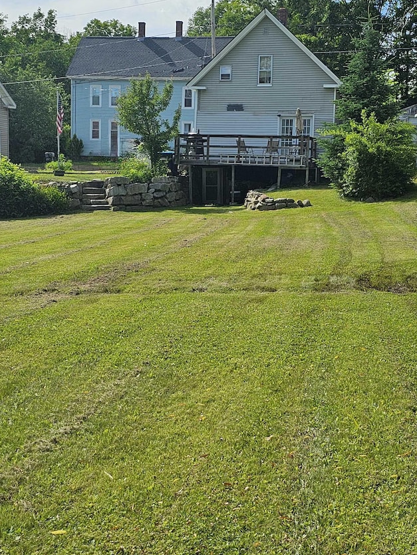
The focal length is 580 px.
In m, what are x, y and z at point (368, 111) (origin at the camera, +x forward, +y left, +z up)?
(18.32, -5.01, 5.22)

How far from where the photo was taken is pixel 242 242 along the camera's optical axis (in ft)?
33.3

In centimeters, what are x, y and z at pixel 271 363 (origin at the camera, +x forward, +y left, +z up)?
(483, -52, -71)

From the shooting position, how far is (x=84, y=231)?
12.2 m

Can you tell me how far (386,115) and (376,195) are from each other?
3821mm

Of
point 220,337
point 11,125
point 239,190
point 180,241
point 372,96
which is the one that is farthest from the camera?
point 11,125

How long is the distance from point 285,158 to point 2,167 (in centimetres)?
999

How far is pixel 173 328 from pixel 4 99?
25091 millimetres

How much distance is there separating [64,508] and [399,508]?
5.62 feet

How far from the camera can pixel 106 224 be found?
13.6m

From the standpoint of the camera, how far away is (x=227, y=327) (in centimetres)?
571

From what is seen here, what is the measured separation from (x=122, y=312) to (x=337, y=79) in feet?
70.5

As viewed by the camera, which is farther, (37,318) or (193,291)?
(193,291)

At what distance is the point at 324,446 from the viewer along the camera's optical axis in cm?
355

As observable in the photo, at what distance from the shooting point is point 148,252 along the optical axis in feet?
30.6

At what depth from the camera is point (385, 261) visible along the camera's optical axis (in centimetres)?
815

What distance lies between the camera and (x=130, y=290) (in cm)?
708

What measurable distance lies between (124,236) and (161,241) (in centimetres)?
108

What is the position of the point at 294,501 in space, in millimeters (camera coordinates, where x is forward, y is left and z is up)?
(3044, -448, -1172)

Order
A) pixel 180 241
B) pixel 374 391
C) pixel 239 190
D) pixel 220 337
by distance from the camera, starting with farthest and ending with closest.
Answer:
pixel 239 190 > pixel 180 241 > pixel 220 337 > pixel 374 391

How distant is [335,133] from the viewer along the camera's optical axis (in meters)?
17.3

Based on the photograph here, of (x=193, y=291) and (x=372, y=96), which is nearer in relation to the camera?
(x=193, y=291)

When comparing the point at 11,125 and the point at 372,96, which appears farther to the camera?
the point at 11,125
